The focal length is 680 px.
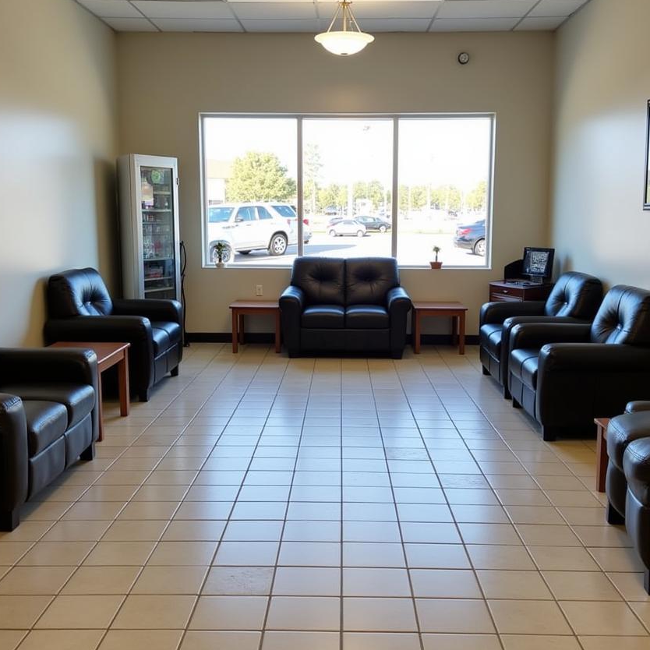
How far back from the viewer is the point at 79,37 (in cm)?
580

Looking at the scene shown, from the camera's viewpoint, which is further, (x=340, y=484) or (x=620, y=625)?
(x=340, y=484)

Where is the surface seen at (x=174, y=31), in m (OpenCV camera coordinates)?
(-1.47, -2.87, 6.65)

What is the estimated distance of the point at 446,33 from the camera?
663 centimetres

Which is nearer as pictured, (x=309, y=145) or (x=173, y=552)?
(x=173, y=552)

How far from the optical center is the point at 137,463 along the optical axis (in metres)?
3.76

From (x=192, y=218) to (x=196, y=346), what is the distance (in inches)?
52.2

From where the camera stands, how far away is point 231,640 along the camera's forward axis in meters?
2.16

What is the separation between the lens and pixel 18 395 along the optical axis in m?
3.36

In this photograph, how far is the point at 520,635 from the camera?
2.18 m

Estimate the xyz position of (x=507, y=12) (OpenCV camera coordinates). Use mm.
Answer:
(1613, -2755, 5929)

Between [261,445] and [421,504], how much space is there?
3.88 feet

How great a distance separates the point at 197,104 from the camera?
22.5 feet

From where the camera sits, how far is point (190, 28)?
21.4 ft

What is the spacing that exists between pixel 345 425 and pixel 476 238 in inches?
136

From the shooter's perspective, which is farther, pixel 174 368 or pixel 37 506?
pixel 174 368

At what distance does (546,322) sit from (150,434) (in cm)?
295

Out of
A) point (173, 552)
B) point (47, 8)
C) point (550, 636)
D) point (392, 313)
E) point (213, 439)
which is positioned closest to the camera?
point (550, 636)

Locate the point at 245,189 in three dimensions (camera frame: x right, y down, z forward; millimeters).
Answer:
(-837, -1420, 7134)

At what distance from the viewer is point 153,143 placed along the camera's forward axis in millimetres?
6927

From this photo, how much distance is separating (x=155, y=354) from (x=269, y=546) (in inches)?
103

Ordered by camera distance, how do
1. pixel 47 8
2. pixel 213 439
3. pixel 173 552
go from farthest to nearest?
pixel 47 8, pixel 213 439, pixel 173 552

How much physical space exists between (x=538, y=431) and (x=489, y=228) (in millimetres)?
3196
